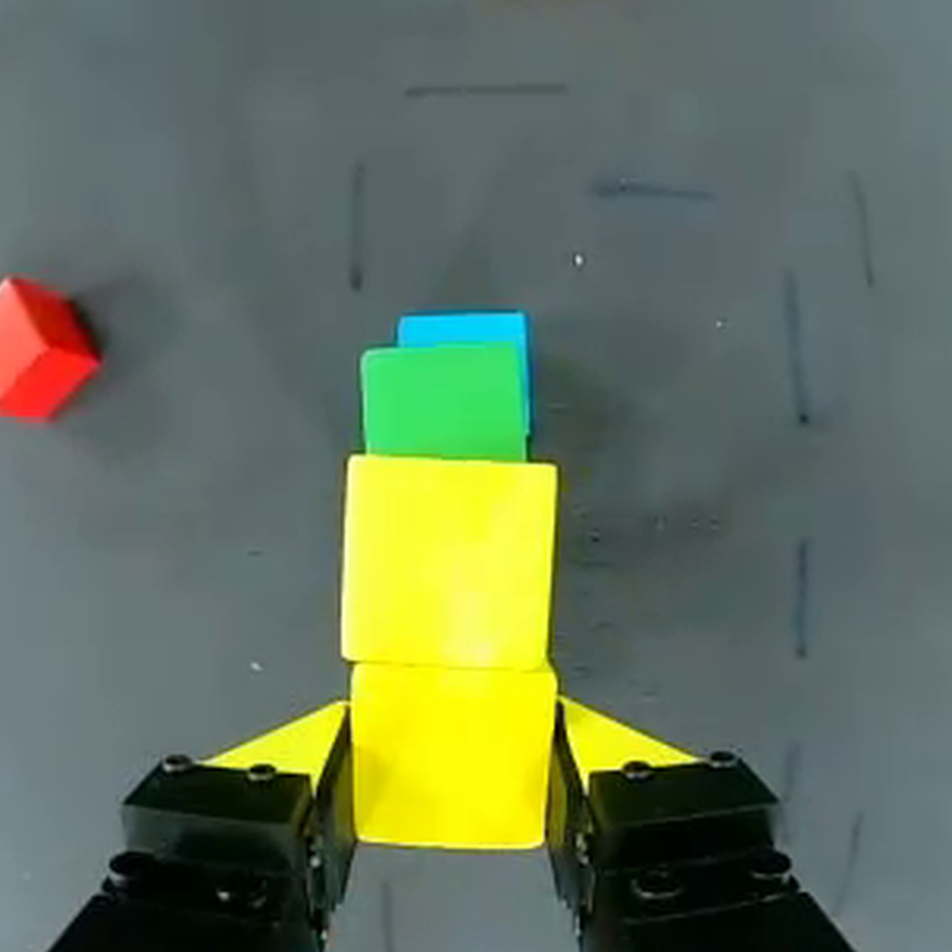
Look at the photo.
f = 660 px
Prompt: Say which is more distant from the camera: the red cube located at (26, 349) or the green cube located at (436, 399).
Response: The red cube lies farther out.

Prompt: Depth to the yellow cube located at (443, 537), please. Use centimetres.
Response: The camera is 9.1 centimetres from the yellow cube located at (443, 537).

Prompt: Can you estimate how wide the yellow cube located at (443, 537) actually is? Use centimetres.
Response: About 2.8 centimetres, judging by the image.

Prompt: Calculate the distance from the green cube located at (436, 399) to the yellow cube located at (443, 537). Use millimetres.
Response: ~40 millimetres

